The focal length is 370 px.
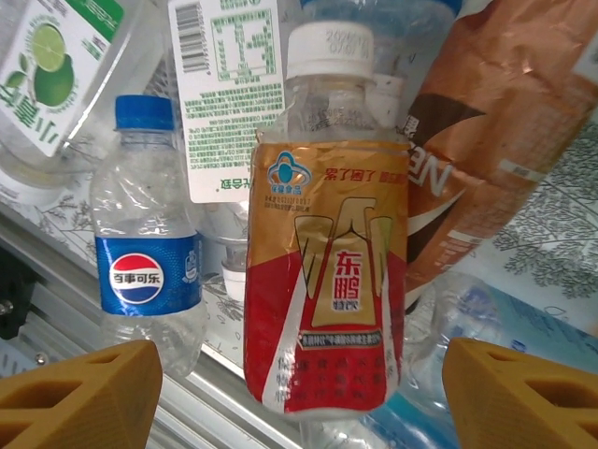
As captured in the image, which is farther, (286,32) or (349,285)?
(286,32)

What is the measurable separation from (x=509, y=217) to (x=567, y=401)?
0.263ft

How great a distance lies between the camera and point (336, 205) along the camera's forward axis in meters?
0.11

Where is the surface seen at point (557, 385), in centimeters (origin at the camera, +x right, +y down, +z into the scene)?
(5.0, 3.2, 7.1)

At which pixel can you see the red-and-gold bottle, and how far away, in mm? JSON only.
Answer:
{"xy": [327, 271], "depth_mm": 114}

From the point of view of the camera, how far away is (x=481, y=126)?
12.1cm

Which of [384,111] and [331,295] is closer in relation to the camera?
[331,295]

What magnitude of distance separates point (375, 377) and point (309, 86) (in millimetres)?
99

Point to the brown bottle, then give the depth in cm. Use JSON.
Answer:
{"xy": [486, 140], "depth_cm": 12.2}

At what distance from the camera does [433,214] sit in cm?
13.8

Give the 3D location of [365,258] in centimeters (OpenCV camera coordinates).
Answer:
(2.0, 1.1, 11.5)

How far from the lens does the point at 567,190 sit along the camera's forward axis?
16.7 cm

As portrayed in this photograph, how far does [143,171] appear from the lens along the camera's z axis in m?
0.19

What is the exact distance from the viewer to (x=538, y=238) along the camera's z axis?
17.5cm

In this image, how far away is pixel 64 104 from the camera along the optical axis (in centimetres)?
19.4

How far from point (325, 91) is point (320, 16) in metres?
0.04

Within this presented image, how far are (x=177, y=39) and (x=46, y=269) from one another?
8.73 inches

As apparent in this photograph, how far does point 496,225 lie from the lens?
0.14 meters

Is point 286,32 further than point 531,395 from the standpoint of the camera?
Yes
